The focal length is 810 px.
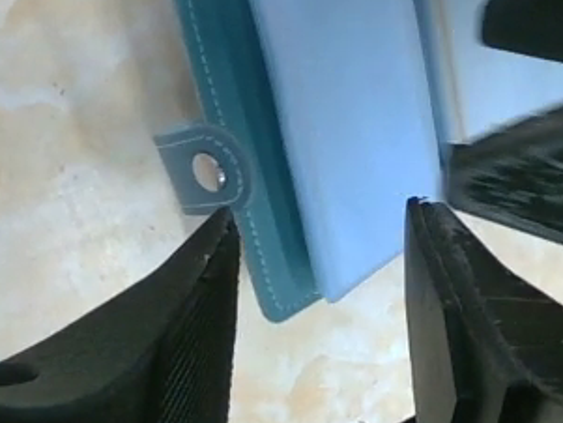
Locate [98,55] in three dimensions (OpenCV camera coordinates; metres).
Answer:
(-0.051, -0.044, 0.224)

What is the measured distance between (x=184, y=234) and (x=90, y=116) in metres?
0.046

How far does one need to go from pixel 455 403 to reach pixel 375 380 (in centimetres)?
19.6

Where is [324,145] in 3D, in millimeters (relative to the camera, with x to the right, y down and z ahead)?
(12, -18, 220)

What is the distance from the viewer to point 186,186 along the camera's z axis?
0.224 m

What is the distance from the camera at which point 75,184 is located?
0.768 feet

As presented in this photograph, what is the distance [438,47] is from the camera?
250mm

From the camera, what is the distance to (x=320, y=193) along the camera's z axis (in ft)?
0.728

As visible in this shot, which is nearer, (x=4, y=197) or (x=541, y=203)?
(x=541, y=203)

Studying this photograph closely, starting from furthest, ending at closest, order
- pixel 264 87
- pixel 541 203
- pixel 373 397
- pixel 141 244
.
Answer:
1. pixel 373 397
2. pixel 141 244
3. pixel 264 87
4. pixel 541 203

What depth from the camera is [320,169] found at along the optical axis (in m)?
0.220

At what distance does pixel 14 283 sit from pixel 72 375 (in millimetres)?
171

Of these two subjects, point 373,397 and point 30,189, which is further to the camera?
point 373,397

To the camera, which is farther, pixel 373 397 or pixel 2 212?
pixel 373 397

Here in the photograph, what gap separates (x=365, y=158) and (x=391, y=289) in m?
0.067

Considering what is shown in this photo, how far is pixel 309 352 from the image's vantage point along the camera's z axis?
0.911ft

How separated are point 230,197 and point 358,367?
9.8 cm

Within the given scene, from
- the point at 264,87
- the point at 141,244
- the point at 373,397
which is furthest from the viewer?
the point at 373,397

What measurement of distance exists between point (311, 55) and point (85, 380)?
0.151 m

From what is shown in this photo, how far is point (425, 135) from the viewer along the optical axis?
0.810 feet

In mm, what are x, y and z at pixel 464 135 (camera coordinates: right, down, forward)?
(61, -25, 265)

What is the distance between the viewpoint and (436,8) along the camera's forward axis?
0.804 feet

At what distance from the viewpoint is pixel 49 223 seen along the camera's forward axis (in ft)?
0.772
